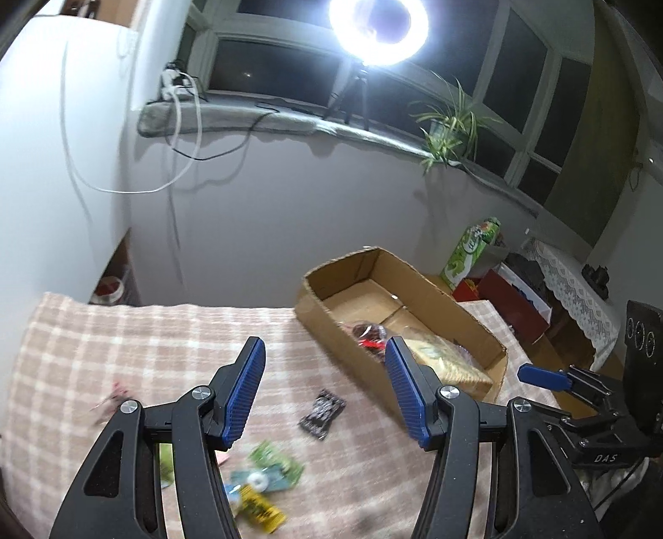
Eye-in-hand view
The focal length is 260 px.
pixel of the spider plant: (448, 124)
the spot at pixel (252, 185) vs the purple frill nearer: No purple frill visible.
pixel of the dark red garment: Dark red garment not found.
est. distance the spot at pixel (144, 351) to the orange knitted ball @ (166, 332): Not in the image.
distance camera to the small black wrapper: 0.221 meters.
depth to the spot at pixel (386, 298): 0.390 meters.
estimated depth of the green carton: 0.860 meters.
